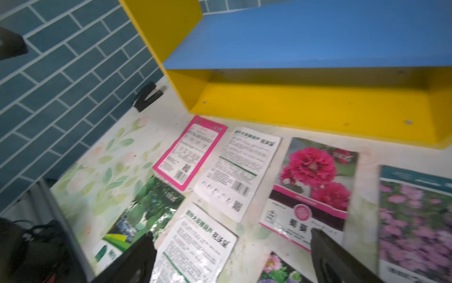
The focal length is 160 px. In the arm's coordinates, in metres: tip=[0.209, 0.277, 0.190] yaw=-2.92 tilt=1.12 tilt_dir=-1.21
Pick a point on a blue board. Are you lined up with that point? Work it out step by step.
Blue board: at (302, 33)
Where the gripper would land, going straight down: (262, 259)
Error right in the picture ~ 0.113 m
Error up in the picture ~ 0.278 m
Picture right, in the arm's axes = (cos(yaw), sin(yaw)) = (cos(-2.92), sin(-2.92)) = (-0.976, -0.220)
Picture up, in the arm's axes = (-sin(yaw), cos(yaw)) = (0.220, -0.976)
Move = error right * picture right + error up * picture up = 0.113 * (-0.976, -0.220) + 0.278 * (0.220, -0.976) = (-0.049, -0.296) m
Target = tip + move = (0.209, 0.277) + (-0.049, -0.296) = (0.160, -0.019) m
Length of the move = sqrt((-0.049)**2 + (-0.296)**2) = 0.300 m
Lined up (within 0.02 m)? 0.300 >= 0.02, so no
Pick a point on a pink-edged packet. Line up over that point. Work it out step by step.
Pink-edged packet: at (178, 166)
Where the gripper would land, going straight down: (262, 259)
Error right in the picture ~ -0.177 m
Error up in the picture ~ 0.171 m
Picture right, in the arm's axes = (cos(yaw), sin(yaw)) = (cos(-2.92), sin(-2.92)) = (-0.976, -0.220)
Picture up, in the arm's axes = (-sin(yaw), cos(yaw)) = (0.220, -0.976)
Move = error right * picture right + error up * picture up = -0.177 * (-0.976, -0.220) + 0.171 * (0.220, -0.976) = (0.210, -0.128) m
Target = tip + move = (0.209, 0.277) + (0.210, -0.128) = (0.419, 0.149) m
Length of the move = sqrt(0.210**2 + (-0.128)**2) = 0.246 m
Already lined up (within 0.02 m)? 0.246 >= 0.02, so no
